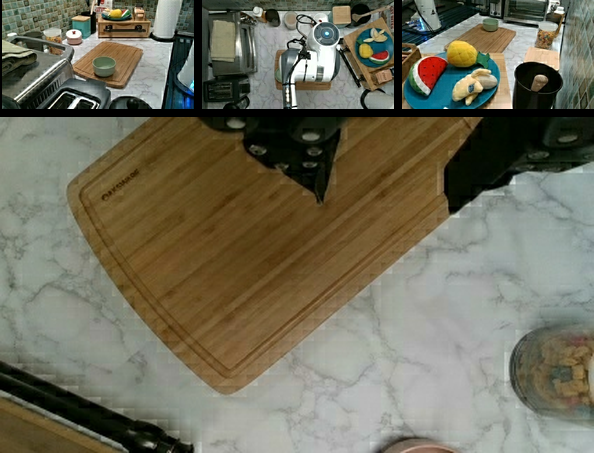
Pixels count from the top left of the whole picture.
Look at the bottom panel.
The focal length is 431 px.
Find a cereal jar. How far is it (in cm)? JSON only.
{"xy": [557, 372], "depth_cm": 39.1}
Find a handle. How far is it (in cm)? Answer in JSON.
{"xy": [84, 418], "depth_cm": 37.1}
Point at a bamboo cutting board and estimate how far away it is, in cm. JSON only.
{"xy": [245, 264], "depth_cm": 46.4}
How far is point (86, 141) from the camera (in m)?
0.504
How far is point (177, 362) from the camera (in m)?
0.465
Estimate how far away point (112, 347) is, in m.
0.467
